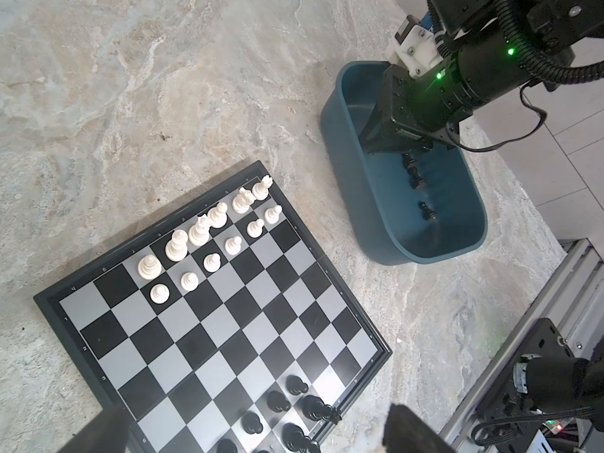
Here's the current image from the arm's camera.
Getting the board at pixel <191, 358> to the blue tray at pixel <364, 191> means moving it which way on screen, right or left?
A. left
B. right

B

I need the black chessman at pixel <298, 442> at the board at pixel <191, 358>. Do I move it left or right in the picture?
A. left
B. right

A

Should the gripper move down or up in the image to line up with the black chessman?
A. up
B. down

B

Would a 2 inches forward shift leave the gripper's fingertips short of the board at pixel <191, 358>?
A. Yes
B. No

A

